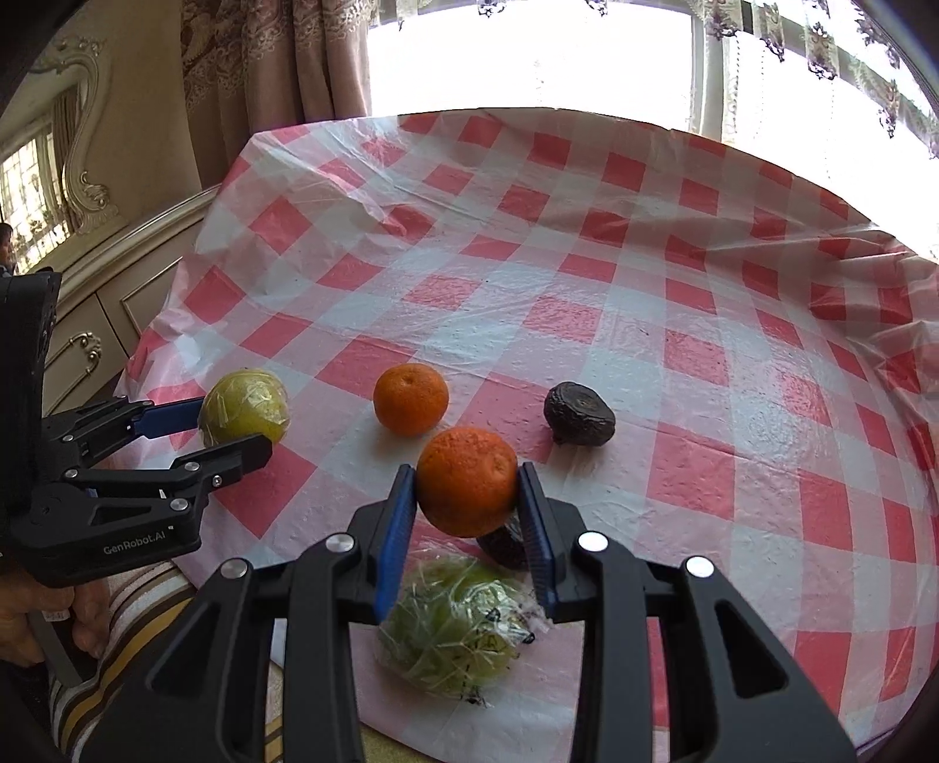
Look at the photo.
Operator: When passing the green fruit at column 246, row 401 over to the orange at column 468, row 470, does the object travel rightward in the photo?
Robot: yes
Operator: If the green fruit at column 246, row 401 is dragged toward the dark wrinkled fruit at column 578, row 417, which side of the green fruit at column 246, row 401 leads, right or left?
Robot: right
Operator: Should the photographer's focus distance for the orange at column 468, row 470 be set farther or nearer compared with that for the dark wrinkled fruit at column 578, row 417?
Robot: nearer
